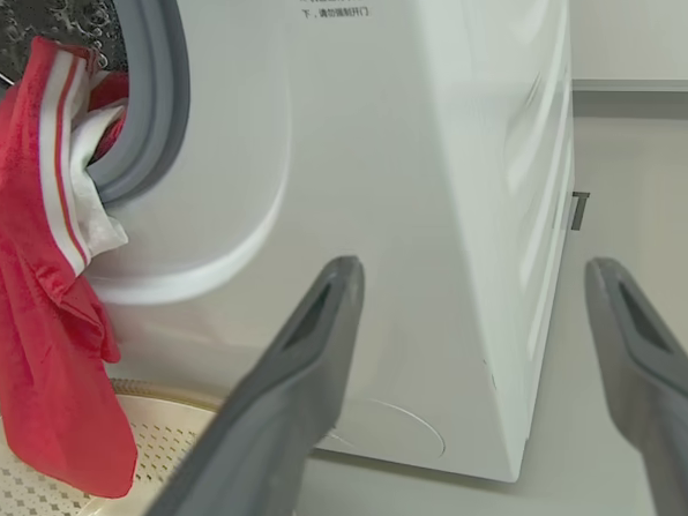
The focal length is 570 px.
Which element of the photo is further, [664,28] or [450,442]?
[664,28]

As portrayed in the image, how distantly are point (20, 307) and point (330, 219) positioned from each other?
0.256 metres

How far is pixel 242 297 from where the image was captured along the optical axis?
40.6 cm

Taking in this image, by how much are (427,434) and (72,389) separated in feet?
0.904

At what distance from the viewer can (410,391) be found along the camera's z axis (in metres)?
0.426

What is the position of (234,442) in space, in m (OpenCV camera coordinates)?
(-0.014, 0.023, 0.075)

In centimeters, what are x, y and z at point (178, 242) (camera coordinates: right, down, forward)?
(-11.7, -1.1, 42.5)

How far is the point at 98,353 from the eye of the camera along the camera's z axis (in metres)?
0.493

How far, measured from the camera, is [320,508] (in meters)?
0.555

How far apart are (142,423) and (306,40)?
16.29 inches

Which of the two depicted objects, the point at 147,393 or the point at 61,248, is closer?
the point at 61,248

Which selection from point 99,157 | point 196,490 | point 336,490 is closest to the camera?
point 196,490

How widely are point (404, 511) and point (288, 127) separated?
39.2 centimetres

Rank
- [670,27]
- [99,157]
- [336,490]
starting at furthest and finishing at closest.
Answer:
[670,27], [336,490], [99,157]

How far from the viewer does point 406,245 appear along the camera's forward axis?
315mm

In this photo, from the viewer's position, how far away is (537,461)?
52.2cm

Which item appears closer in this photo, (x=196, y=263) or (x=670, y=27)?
(x=196, y=263)

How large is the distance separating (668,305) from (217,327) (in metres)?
0.497

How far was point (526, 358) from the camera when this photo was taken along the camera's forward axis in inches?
19.38

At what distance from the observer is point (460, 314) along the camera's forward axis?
1.124ft

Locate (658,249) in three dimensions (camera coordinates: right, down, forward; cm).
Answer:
(39.9, -1.2, 68.1)

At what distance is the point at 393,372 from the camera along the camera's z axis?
1.359 feet

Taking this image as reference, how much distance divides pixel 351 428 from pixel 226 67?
322mm
